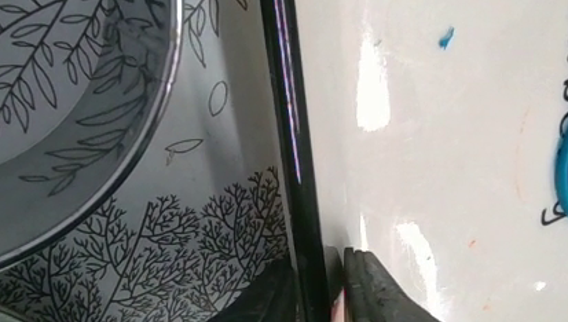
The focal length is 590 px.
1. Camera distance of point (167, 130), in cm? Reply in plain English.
The estimated depth of point (167, 130) from the camera is 12.5 cm.
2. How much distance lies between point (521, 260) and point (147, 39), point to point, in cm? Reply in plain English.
Taking depth into account, point (521, 260) and point (147, 39) are 14.4 cm apart.
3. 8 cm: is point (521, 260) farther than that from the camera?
Yes
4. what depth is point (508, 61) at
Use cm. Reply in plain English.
Measured from the camera, point (508, 61) is 15.7 cm away.
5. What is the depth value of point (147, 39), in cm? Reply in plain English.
The depth of point (147, 39) is 11.4 cm.
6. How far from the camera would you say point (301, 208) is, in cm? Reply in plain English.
Point (301, 208) lies at roughly 13.5 cm from the camera.
